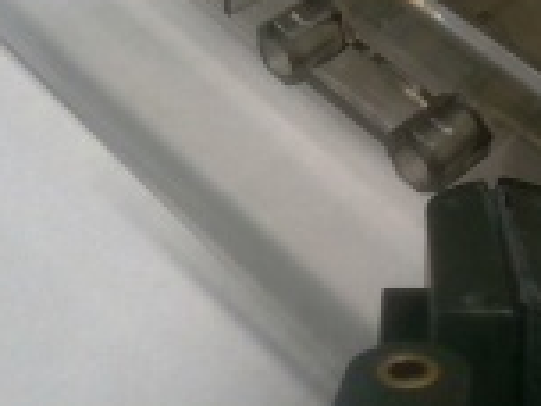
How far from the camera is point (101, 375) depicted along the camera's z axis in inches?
5.46

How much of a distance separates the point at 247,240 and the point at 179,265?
0.044ft

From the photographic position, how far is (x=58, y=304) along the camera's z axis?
14.6 centimetres

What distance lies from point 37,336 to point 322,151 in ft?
0.213

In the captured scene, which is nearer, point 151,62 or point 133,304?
point 133,304

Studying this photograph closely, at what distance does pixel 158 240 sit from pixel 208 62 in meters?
0.048

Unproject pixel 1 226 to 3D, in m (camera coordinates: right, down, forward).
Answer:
(-0.049, 0.004, 0.156)

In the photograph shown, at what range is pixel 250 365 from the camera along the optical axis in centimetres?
13.9

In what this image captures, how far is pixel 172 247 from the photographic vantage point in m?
0.153

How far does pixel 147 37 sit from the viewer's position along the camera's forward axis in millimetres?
185

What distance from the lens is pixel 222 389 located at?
0.136 meters

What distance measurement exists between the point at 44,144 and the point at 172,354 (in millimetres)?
55

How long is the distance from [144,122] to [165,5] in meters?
0.037

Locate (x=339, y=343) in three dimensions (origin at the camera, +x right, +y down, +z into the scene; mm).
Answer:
(13, 25, 141)

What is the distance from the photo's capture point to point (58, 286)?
14.9cm

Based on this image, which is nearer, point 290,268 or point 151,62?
point 290,268

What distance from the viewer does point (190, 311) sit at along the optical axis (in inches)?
5.71

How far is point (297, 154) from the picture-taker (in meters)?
0.166

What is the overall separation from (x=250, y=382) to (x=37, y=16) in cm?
10.2

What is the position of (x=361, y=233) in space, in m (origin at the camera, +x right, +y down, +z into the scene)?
(0.018, 0.006, 0.154)
